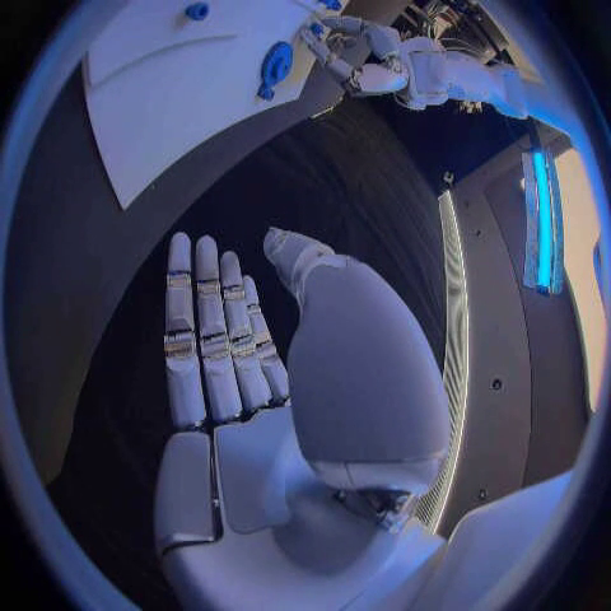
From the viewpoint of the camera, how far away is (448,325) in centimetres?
141.6

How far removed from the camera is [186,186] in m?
0.195

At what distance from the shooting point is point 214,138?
180mm

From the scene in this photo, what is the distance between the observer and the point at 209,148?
18.6cm

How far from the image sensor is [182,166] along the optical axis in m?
0.161

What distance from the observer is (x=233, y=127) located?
20.0 centimetres

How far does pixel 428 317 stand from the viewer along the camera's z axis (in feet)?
3.804

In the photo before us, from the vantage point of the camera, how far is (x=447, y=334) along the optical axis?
1383 mm

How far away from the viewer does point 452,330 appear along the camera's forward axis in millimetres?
1402
